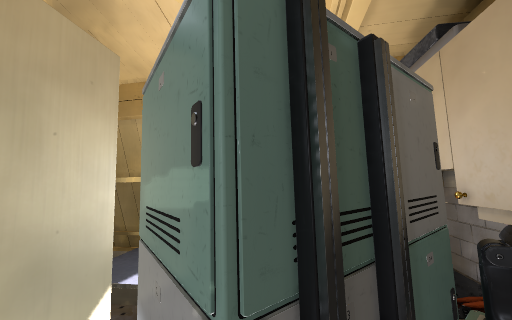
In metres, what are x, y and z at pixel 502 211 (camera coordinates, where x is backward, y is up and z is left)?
(-0.752, -0.178, -0.854)

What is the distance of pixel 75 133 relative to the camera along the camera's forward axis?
1.007 m

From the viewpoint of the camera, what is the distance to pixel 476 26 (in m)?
0.792

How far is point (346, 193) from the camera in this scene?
0.255 meters

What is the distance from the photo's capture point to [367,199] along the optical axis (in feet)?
0.923

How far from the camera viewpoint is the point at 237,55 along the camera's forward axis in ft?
0.598

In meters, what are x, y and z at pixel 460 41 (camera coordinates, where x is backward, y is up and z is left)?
(-0.867, 0.473, -0.816)

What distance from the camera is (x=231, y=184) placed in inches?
6.71

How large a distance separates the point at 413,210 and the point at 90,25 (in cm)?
229.9

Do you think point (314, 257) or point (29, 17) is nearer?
point (314, 257)

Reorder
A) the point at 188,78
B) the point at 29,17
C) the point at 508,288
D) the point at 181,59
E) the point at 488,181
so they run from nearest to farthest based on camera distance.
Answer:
the point at 188,78
the point at 181,59
the point at 508,288
the point at 488,181
the point at 29,17

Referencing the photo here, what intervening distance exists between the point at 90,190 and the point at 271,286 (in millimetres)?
1217

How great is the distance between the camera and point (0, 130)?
2.444ft

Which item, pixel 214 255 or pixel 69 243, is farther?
pixel 69 243

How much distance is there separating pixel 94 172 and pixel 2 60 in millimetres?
536

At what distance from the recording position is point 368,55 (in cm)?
29.2

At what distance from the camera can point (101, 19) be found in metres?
1.615

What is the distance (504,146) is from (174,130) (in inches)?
39.92

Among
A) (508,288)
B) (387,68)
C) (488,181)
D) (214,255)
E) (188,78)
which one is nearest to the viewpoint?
(214,255)

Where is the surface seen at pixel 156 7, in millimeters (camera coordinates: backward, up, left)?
(-1526, 1072, 700)

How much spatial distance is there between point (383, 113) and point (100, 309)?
4.894 ft

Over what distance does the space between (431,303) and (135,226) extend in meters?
3.029
